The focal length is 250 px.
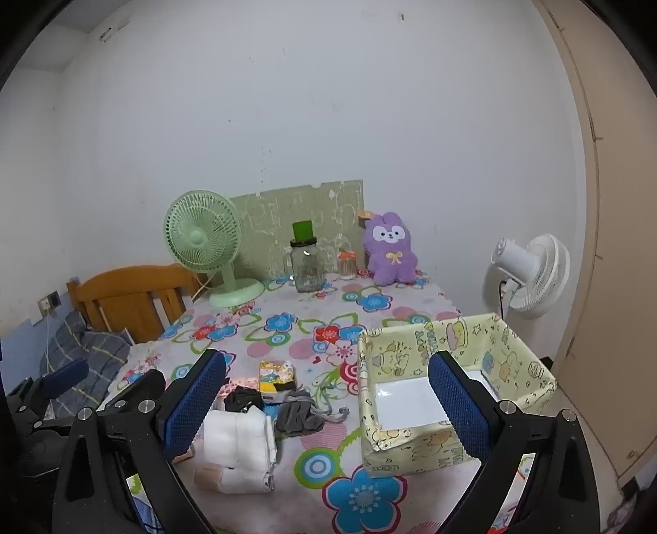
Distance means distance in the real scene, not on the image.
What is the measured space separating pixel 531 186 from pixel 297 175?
0.859 metres

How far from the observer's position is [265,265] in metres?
0.815

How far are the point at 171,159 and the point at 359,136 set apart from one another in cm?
63.5

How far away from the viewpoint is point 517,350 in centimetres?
22.2

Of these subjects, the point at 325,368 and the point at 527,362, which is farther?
the point at 325,368

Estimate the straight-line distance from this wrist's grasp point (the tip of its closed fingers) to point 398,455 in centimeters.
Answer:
12.9

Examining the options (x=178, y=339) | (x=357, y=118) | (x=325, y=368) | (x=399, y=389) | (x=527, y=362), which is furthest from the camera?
(x=357, y=118)

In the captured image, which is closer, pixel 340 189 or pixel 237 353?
pixel 237 353

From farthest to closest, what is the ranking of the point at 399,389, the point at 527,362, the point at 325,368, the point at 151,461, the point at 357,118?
1. the point at 357,118
2. the point at 325,368
3. the point at 399,389
4. the point at 527,362
5. the point at 151,461

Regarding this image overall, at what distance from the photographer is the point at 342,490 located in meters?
0.195

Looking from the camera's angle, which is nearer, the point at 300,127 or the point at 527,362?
the point at 527,362

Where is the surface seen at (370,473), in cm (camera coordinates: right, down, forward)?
(4.4, 19.0, 19.5)

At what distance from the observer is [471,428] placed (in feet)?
0.214

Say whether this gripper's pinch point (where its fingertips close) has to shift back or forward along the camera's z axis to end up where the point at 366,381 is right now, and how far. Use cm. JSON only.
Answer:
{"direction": "forward", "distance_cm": 9.4}

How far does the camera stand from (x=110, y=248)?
78.4 cm

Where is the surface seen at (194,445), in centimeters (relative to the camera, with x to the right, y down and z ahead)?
(-17.5, 21.8, 25.1)

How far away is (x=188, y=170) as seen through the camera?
69.5 cm

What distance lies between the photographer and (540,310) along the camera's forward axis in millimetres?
547

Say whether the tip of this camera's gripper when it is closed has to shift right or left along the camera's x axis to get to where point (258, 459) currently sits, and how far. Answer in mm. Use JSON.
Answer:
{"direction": "left", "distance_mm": 74}

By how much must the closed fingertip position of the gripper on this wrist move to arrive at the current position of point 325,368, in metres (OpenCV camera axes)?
(-0.004, 0.103, 0.263)

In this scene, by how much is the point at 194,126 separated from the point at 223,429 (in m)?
0.856

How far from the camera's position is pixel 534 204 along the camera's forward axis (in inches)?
27.15

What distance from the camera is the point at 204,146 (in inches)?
26.26

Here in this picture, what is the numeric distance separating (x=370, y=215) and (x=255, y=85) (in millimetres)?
566

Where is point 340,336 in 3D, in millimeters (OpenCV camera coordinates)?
(26, 104, 473)

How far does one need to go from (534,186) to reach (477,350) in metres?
0.820

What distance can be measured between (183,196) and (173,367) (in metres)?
0.391
